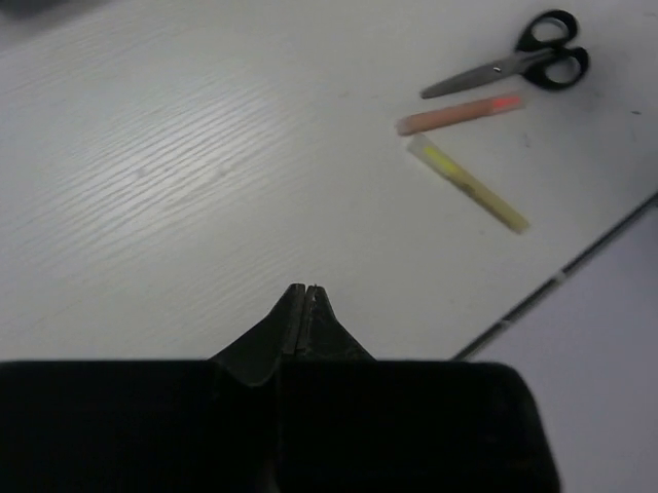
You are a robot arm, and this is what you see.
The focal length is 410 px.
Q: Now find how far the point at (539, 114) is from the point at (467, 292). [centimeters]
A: The real-world distance between the point at (467, 292) and the point at (539, 114) is approximately 16.1 cm.
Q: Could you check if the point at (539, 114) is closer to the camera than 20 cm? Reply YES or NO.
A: NO
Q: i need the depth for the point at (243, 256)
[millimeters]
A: The point at (243, 256) appears at a camera distance of 263 mm.
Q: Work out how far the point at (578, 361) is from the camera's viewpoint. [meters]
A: From the viewpoint of this photo, the point at (578, 361) is 0.335 m away.
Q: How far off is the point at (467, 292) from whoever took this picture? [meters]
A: The point at (467, 292) appears at a camera distance of 0.308 m.
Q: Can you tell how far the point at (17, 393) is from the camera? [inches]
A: The camera is separated from the point at (17, 393) by 1.3 in.
